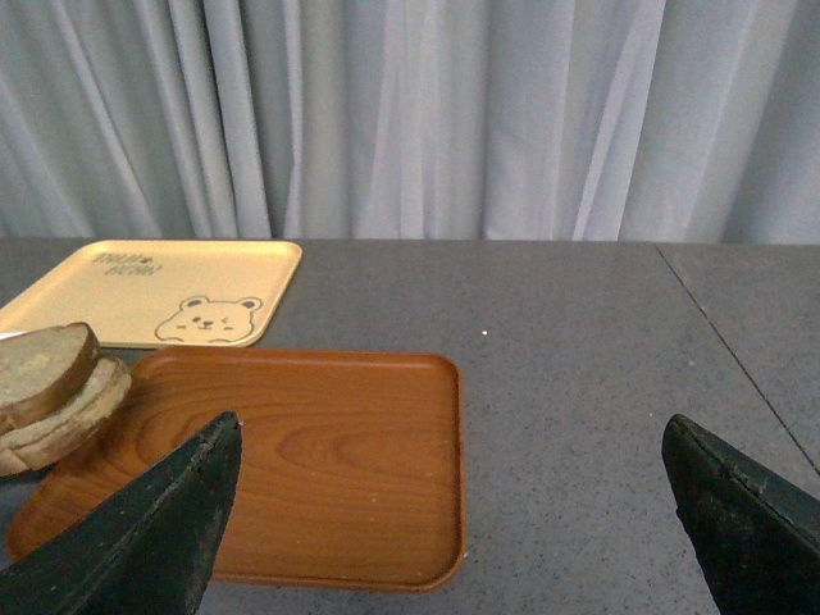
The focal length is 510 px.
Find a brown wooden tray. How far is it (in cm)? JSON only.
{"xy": [349, 502], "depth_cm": 36.6}
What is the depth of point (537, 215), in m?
0.677
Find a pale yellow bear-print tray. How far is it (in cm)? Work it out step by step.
Pixel: (155, 294)
Edge pixels: (22, 294), (282, 294)
Size in pixels = 282 - 22 = 260 px
Actual size: about 31.7 cm
Depth = focal length * actual size / size in pixels = 510 * 31.7 / 260 = 62.2 cm
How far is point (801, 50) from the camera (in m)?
0.574
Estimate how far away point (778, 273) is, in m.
0.640
